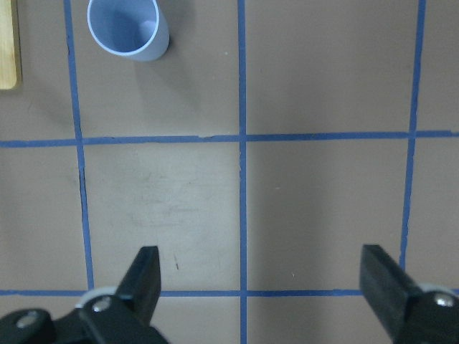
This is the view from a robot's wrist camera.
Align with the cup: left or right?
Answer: To center on the cup, the arm must translate left.
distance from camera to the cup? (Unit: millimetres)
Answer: Looking through the camera, the cup is about 449 millimetres away.
